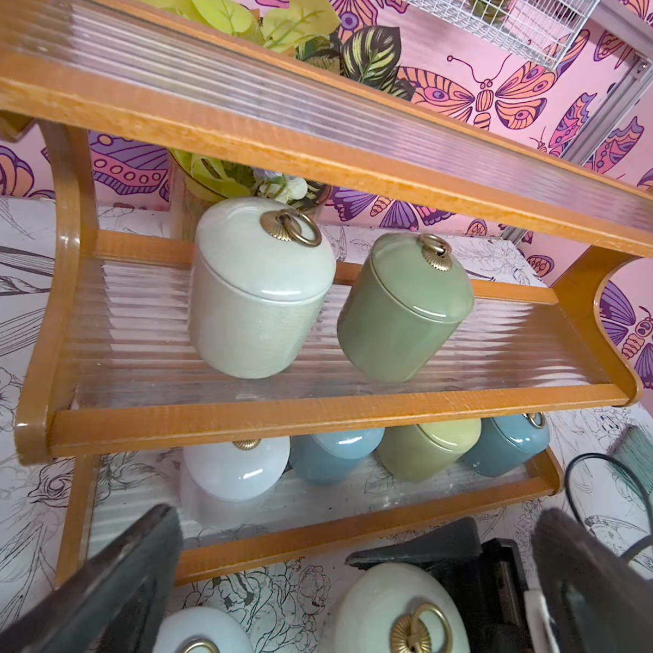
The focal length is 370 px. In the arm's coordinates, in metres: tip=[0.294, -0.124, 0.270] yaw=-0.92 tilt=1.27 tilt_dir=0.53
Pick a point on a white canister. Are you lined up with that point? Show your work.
White canister: at (236, 472)
Where the gripper would land if it went straight down: (245, 629)
Offset right in the picture ≈ -0.026 m
Offset up in the picture ≈ 0.074 m
Picture right, in the arm's axes = (cos(yaw), sin(yaw)) = (cos(-0.92), sin(-0.92)) = (0.606, -0.796)
Picture up, in the arm's axes = (-sin(yaw), cos(yaw)) = (0.796, 0.606)
Move = offset right × picture right + offset up × picture up = -0.026 × (0.606, -0.796) + 0.074 × (0.796, 0.606) = (0.043, 0.066) m
Goal = tip + move = (0.294, -0.124) + (0.043, 0.066) = (0.337, -0.058) m
Length of the move = √(0.043² + 0.066²) = 0.079 m
Lined up (within 0.02 m)? 0.079 ≥ 0.02, so no
